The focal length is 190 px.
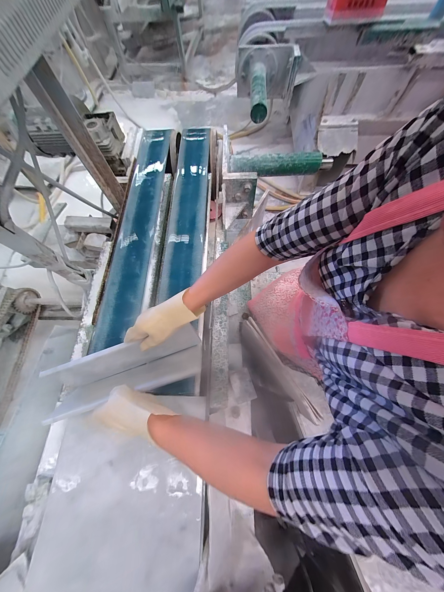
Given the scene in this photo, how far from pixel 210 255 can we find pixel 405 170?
62.1cm

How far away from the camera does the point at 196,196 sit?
2.107 ft

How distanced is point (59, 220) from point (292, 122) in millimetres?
2113

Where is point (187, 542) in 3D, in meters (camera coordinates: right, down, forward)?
(-0.063, 0.449, 0.342)

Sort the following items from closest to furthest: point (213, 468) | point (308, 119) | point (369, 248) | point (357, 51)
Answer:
point (369, 248) < point (213, 468) < point (357, 51) < point (308, 119)

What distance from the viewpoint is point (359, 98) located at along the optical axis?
124.0cm

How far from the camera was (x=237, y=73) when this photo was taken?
3.925 ft

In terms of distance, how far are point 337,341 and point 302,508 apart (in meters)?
0.172

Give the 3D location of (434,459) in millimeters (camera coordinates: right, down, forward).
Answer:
(140, 108, 124)

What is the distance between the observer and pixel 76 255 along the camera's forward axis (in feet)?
2.949

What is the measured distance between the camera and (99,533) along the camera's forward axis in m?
0.353

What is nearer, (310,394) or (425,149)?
(425,149)

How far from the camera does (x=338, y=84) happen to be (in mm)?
1208

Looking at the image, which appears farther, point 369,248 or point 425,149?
point 369,248

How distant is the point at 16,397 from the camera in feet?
3.732

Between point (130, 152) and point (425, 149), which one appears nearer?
point (425, 149)

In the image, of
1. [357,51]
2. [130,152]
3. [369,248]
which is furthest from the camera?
[357,51]

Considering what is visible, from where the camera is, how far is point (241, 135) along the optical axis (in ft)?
6.494

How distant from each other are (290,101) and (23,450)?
203.7 cm

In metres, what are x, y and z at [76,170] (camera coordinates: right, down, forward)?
(-1.315, -1.127, 1.692)

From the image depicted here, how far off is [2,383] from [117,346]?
1.404 meters

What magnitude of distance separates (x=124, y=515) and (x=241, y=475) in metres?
0.323

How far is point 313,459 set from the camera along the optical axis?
18.4 cm
